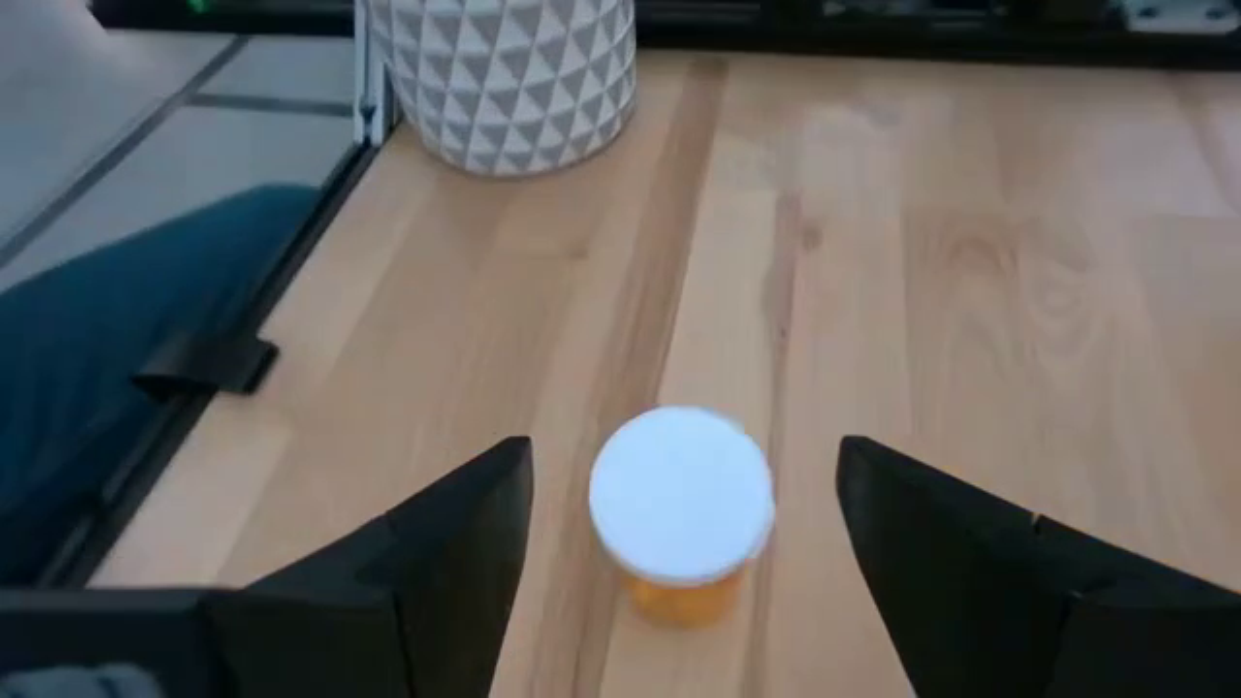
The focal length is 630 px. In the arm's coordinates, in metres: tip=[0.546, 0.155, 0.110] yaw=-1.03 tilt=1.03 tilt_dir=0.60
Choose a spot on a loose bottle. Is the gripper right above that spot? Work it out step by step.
Loose bottle: pixel (677, 514)
Where the gripper would land: (688, 552)
Offset right in the picture: about -0.002 m
Offset up in the picture: about 0.009 m
Picture right, in the arm's axes = (cos(yaw), sin(yaw)) = (cos(-1.03), sin(-1.03)) = (0.515, -0.857)
Picture up, in the arm's axes = (-sin(yaw), cos(yaw)) = (0.857, 0.515)
Move = offset right * picture right + offset up * picture up = -0.002 * (0.515, -0.857) + 0.009 * (0.857, 0.515) = (0.007, 0.006) m
Goal = tip + move = (0.546, 0.155) + (0.007, 0.006) = (0.553, 0.161) m
Length of the move = sqrt(0.007^2 + 0.006^2) = 0.009 m
Lined up (within 0.02 m)? 0.009 < 0.02, so yes
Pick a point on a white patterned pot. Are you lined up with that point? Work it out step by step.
White patterned pot: pixel (501, 78)
Where the gripper would land: (688, 552)
Offset right in the picture: about -0.069 m
Offset up in the picture: about 0.213 m
Picture right, in the arm's axes = (cos(yaw), sin(yaw)) = (cos(-1.03), sin(-1.03)) = (0.515, -0.857)
Picture up, in the arm's axes = (-sin(yaw), cos(yaw)) = (0.857, 0.515)
Move = offset right * picture right + offset up * picture up = -0.069 * (0.515, -0.857) + 0.213 * (0.857, 0.515) = (0.147, 0.169) m
Goal = tip + move = (0.546, 0.155) + (0.147, 0.169) = (0.693, 0.324) m
Length of the move = sqrt(0.147^2 + 0.169^2) = 0.224 m
Lined up (within 0.02 m)? 0.224 >= 0.02, so no
